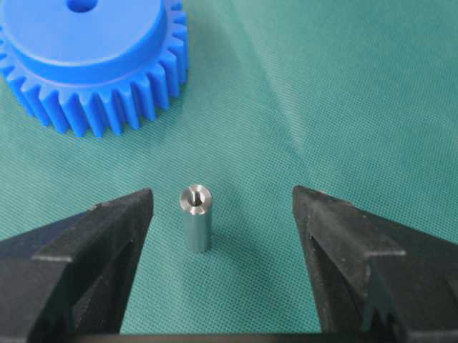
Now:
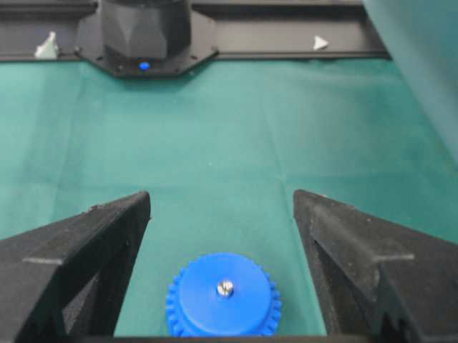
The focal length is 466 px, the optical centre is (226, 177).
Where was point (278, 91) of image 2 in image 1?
out of view
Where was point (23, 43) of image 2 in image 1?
out of view
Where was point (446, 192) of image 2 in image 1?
out of view
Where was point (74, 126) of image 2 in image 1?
out of view
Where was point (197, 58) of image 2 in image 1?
out of view
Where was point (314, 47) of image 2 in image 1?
out of view
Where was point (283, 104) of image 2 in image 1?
out of view
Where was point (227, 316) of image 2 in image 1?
[91, 37]
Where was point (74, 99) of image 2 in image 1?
out of view
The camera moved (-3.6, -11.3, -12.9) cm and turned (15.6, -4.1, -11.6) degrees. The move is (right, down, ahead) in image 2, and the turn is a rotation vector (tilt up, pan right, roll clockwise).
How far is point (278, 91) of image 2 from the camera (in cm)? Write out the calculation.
Match in image 1: out of view, so can't triangulate
Estimated depth ≈ 57.2 cm
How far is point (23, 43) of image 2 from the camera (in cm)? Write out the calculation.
Match in image 1: out of view, so can't triangulate
Estimated depth ≈ 60.9 cm
